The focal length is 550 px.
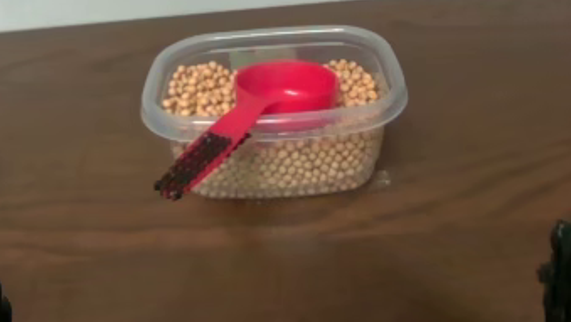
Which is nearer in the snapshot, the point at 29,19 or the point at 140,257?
the point at 140,257

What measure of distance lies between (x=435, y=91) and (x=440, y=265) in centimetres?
18.3

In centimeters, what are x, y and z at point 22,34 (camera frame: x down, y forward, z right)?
(-14.1, 58.3, -29.3)

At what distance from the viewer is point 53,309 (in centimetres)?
29.9

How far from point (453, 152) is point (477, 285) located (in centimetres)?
11.4

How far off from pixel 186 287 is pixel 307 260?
69mm

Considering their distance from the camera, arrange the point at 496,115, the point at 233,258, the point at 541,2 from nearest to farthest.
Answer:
the point at 233,258, the point at 496,115, the point at 541,2

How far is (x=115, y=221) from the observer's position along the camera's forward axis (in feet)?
1.143

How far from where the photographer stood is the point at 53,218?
1.155 ft

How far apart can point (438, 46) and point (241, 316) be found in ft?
1.100

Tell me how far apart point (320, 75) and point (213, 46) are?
0.086m

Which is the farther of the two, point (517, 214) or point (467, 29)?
point (467, 29)

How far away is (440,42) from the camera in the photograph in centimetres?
51.5

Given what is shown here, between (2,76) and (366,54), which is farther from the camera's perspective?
(2,76)

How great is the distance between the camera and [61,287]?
1.016 feet

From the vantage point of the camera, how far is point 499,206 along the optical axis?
1.128ft

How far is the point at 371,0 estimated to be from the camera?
604mm

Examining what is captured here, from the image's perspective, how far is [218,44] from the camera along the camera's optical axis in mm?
381

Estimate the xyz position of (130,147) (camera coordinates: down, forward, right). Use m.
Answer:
(-0.011, 0.409, -0.117)

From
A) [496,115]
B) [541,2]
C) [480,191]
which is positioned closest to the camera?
[480,191]

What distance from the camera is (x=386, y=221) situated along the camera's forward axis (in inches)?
13.34

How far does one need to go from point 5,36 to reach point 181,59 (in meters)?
0.324

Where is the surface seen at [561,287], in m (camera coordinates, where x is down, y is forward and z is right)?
(0.019, 0.089, 0.043)
